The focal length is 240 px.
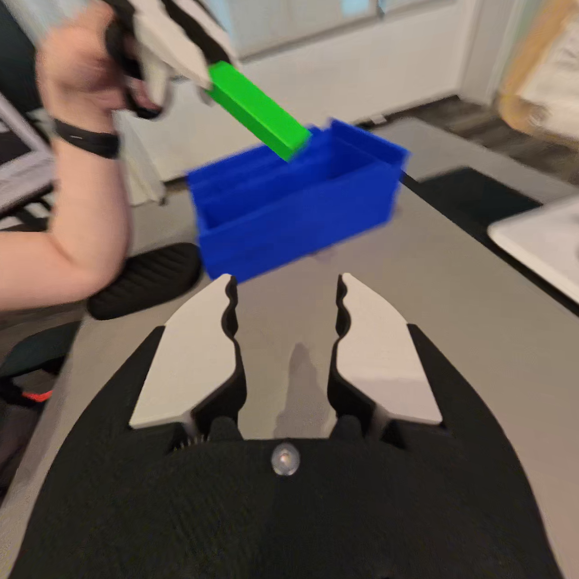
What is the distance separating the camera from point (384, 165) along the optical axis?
11.59 inches

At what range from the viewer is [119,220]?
348 mm

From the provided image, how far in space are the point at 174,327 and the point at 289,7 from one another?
3.019m

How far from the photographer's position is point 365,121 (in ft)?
8.622

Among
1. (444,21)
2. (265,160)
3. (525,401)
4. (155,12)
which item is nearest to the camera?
(155,12)

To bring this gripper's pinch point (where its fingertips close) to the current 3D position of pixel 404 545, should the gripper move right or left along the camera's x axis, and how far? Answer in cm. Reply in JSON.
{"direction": "right", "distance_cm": 2.0}

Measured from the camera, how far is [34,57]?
2.807 feet

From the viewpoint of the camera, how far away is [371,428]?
0.067m

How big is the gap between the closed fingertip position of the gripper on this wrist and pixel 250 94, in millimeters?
158

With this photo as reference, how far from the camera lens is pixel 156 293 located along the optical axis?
1.175ft

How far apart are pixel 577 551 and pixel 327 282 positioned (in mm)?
275

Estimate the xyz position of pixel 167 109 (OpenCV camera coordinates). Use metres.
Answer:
(-1.105, -1.626, 2.200)

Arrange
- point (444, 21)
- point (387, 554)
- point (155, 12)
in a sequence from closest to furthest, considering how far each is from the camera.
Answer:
point (387, 554), point (155, 12), point (444, 21)

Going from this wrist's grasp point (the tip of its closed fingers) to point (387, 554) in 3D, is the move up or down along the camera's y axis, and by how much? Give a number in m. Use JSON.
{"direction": "down", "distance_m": 0.049}

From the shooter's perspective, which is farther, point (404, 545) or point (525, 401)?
point (525, 401)

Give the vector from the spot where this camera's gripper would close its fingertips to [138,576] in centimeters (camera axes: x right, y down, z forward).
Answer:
(-2.1, 5.0, -10.8)

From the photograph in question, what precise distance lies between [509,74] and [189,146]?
109.69 inches

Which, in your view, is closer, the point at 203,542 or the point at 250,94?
the point at 203,542

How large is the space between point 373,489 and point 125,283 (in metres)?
0.442

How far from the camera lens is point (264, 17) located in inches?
78.97

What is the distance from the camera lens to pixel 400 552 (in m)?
0.039

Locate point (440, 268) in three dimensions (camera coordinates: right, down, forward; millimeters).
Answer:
(189, -27, 304)

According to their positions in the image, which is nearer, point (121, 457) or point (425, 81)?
point (121, 457)

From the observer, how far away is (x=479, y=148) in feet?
1.526

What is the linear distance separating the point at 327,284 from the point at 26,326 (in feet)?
7.172

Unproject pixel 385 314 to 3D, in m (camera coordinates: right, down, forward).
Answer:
(0.039, 0.010, 0.098)

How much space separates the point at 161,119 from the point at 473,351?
2917mm
